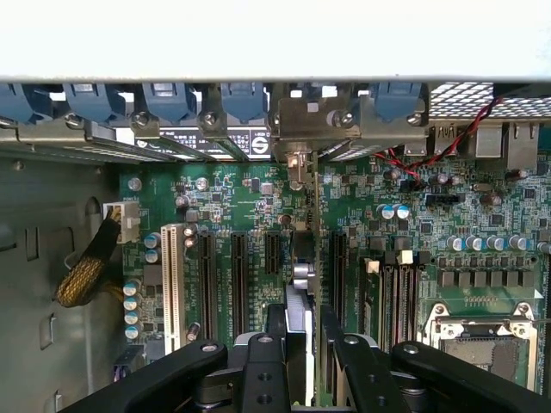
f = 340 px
Give the depth of the blue slot clips seen at <168, 99> relative to the camera. Measure in cm. Number only.
8.7
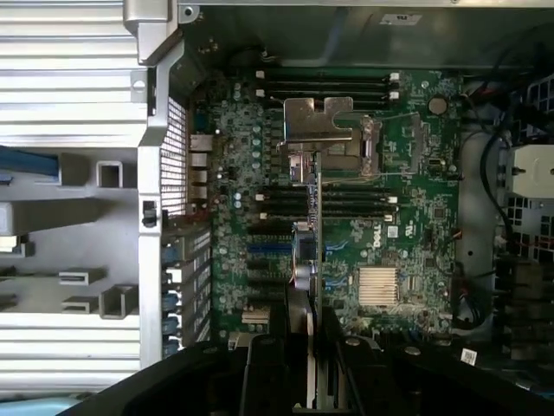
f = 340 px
Give the depth of pixel <399, 139> relative to the camera. Measure in cm. Number only.
38.5
